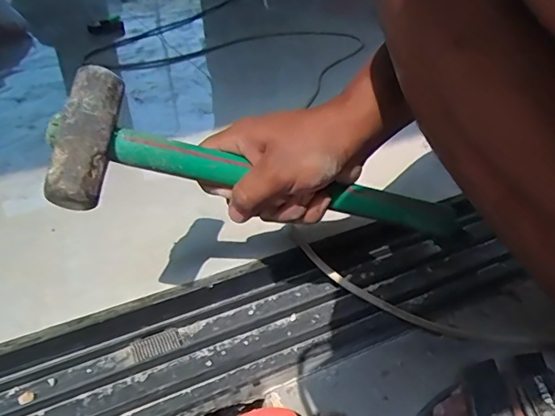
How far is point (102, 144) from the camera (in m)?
0.353
